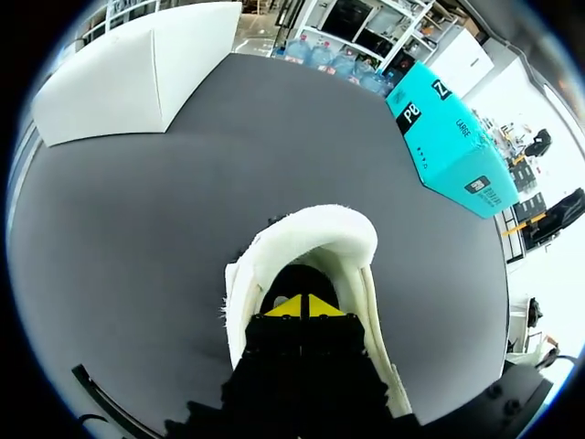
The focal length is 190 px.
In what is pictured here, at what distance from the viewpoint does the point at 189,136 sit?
0.180 m

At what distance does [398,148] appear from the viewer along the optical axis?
0.316m

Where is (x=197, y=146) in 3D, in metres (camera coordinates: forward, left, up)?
(0.180, 0.123, 0.089)

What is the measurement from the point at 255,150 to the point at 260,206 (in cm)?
7.2

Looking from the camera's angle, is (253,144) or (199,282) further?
(253,144)

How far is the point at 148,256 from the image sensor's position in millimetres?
127

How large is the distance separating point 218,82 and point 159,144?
6.25 inches

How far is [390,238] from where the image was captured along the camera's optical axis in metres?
0.226

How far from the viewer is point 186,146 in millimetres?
175

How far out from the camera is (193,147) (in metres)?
0.177

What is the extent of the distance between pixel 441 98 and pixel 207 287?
0.452 m

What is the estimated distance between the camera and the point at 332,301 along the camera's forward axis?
0.113 meters

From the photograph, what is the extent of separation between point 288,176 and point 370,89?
7.657 ft

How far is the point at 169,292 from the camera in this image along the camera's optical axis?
12.5 cm

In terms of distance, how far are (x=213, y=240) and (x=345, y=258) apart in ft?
0.397

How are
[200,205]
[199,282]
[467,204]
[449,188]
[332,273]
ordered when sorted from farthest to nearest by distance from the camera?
1. [467,204]
2. [449,188]
3. [200,205]
4. [199,282]
5. [332,273]

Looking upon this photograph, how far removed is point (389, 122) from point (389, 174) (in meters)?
0.174

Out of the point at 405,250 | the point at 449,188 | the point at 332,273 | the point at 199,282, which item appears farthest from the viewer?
the point at 449,188

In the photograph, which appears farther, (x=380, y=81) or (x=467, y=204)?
(x=380, y=81)

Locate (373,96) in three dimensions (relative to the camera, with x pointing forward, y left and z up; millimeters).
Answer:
(381, -168, 322)

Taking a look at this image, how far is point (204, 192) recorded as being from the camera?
16.6 cm

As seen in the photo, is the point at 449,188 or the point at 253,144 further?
the point at 449,188

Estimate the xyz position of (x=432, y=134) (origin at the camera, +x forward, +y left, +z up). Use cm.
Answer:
(26.8, -23.2, 16.6)
